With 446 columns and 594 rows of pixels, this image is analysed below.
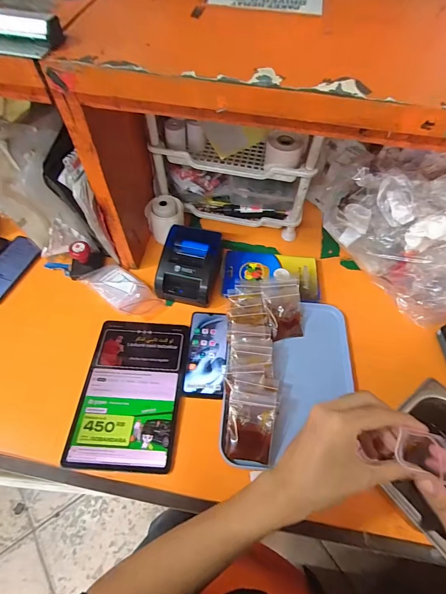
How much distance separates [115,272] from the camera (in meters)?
0.643

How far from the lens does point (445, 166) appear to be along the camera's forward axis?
1.753 ft

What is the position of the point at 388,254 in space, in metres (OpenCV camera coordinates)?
(0.298, -0.076, 0.568)

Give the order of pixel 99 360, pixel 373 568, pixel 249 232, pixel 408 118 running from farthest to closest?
pixel 373 568 → pixel 249 232 → pixel 99 360 → pixel 408 118

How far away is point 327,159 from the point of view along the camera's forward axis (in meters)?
0.721

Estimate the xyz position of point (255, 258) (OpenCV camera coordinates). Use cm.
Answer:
(7.0, -8.4, 68.1)

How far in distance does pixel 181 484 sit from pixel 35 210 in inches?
21.05

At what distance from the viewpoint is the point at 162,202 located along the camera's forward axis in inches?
26.77

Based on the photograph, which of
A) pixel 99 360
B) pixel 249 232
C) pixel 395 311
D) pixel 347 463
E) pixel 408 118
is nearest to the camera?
pixel 347 463

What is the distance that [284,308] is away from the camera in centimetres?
60.3

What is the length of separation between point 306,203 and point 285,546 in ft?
3.741

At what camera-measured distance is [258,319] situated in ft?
1.963

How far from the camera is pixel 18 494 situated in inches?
45.93

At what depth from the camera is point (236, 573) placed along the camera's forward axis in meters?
0.357

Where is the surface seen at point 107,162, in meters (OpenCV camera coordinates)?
(-0.174, -0.202, 0.475)

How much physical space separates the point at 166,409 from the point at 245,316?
8.57 inches

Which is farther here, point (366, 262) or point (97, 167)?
point (366, 262)

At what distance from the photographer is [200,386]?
0.544m

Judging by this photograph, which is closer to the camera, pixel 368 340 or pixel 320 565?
pixel 368 340

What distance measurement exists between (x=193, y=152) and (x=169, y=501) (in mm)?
627

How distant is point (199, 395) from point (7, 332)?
0.546m

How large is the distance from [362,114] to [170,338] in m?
0.448

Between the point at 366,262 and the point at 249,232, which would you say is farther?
the point at 249,232
